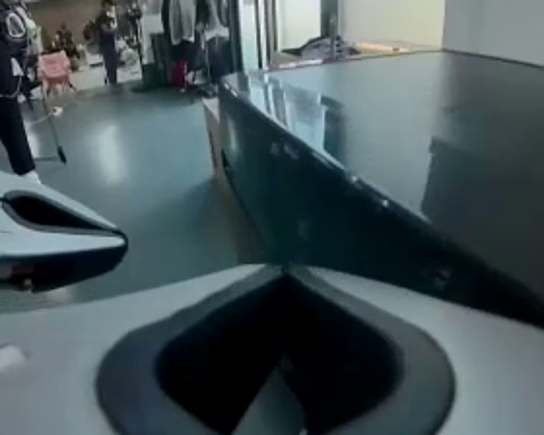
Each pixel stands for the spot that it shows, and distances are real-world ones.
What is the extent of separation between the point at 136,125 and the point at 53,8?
143.44 inches

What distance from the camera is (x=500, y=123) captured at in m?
0.153

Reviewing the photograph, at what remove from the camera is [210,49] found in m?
2.681

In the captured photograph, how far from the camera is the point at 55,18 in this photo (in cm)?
353.2

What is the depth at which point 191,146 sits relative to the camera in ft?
6.750

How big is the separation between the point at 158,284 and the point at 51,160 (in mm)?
1607

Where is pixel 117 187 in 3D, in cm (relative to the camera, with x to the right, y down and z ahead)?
(-91.8, -14.1, 166.4)

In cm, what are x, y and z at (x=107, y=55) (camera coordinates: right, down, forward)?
(-264.6, -236.7, 378.6)

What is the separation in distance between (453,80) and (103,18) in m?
5.146

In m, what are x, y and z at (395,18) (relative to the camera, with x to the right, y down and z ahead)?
(0.608, -0.928, 1.120)

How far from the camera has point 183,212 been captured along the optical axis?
148.2cm

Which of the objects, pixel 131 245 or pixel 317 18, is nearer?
pixel 131 245

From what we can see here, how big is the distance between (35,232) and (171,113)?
9.314ft

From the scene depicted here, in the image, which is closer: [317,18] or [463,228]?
[463,228]

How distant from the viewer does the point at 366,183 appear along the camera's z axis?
0.135 meters

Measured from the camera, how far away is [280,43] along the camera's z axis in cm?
205.6

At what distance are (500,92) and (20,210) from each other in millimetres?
388

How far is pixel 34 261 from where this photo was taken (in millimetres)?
136

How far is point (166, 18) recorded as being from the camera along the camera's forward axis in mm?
2671

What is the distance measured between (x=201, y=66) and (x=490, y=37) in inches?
108.66

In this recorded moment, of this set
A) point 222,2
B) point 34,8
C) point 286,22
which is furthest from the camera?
point 34,8

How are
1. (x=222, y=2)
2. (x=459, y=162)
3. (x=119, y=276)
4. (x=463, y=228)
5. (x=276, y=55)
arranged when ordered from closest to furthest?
(x=463, y=228)
(x=459, y=162)
(x=119, y=276)
(x=276, y=55)
(x=222, y=2)

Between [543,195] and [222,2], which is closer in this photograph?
[543,195]
